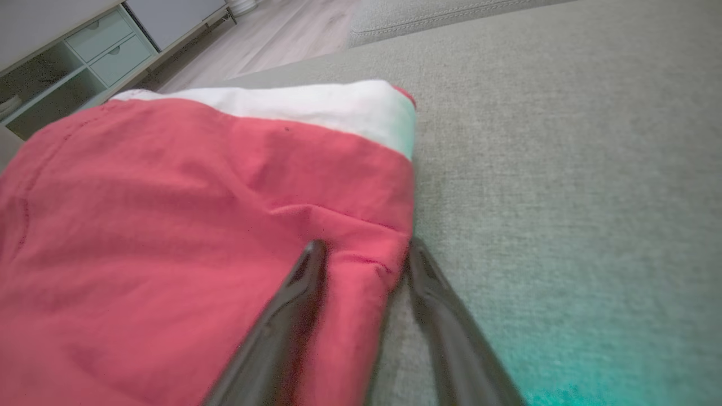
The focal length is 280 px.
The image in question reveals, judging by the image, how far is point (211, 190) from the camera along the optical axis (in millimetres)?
103

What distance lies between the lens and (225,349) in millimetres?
81

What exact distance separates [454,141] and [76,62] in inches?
88.85

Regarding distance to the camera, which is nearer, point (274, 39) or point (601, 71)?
point (601, 71)

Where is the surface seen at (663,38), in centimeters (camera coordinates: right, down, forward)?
(15.5, -9.7, 13.1)

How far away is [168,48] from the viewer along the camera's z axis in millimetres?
1887

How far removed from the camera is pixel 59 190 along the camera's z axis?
0.326 feet

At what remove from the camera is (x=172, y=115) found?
0.376 feet

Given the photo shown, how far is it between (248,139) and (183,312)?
0.215 ft

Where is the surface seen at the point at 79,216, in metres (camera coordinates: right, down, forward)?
(-0.102, -0.003, 0.097)

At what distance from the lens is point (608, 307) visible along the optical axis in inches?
2.83

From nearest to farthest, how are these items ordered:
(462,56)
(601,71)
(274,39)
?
(601,71), (462,56), (274,39)

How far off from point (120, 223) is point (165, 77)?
2613 mm

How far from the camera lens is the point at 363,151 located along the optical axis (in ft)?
0.316

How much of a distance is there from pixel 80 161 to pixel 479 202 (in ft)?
0.509

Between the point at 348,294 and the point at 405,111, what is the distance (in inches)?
2.80

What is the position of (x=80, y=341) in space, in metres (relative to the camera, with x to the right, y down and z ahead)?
(-0.089, 0.037, 0.084)

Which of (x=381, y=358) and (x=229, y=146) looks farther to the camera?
(x=229, y=146)

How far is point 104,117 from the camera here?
11.8cm

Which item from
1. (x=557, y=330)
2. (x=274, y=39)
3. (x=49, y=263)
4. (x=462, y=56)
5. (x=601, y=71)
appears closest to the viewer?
(x=557, y=330)

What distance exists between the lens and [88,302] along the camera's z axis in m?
0.090

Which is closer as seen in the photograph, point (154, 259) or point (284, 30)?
point (154, 259)
